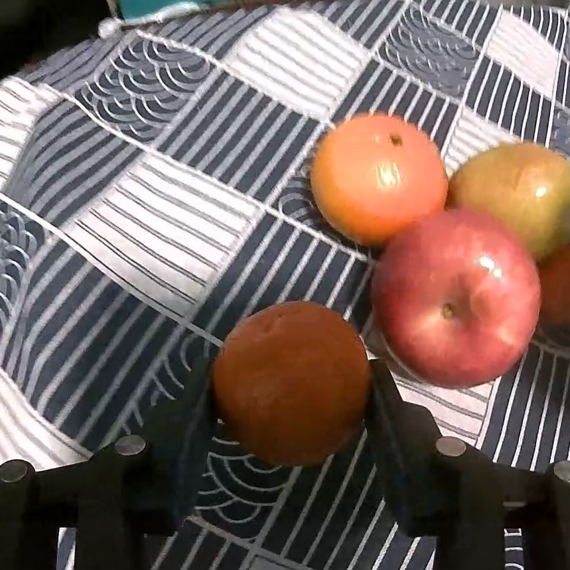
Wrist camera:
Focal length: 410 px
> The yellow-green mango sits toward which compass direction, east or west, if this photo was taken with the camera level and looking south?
West.
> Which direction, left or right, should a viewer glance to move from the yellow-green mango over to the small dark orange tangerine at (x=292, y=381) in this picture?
Left.
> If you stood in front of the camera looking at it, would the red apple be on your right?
No.
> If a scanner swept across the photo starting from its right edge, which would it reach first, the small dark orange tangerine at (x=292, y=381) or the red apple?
The red apple.
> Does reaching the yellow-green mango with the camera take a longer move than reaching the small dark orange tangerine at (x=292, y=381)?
Yes.
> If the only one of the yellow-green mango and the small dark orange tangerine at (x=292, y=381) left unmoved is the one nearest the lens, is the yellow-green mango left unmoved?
No.
